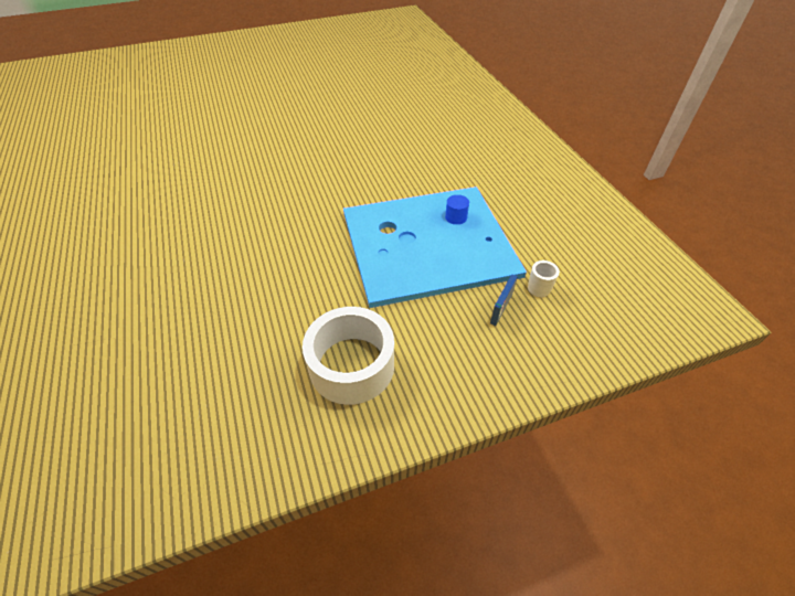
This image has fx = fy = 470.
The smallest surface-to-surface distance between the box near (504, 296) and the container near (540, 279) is 2.2 cm.
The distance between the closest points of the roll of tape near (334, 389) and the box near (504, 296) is 12.8 cm.
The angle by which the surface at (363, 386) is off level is 90°.
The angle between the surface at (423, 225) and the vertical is 90°.
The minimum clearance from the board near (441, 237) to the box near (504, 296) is 1.8 cm.
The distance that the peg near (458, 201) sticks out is 2.9 cm.
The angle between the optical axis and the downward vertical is 40°.
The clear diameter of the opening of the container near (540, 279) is 2.6 cm.
